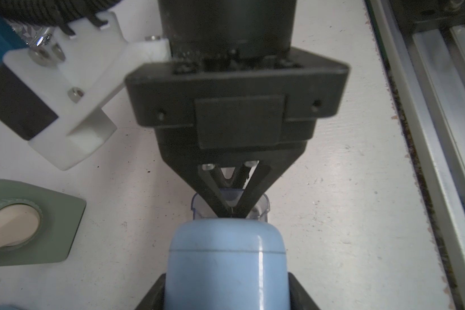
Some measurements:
Question: Side offset from my fingertips to the sharpener at 225,261?
Answer: right: 0.3 centimetres

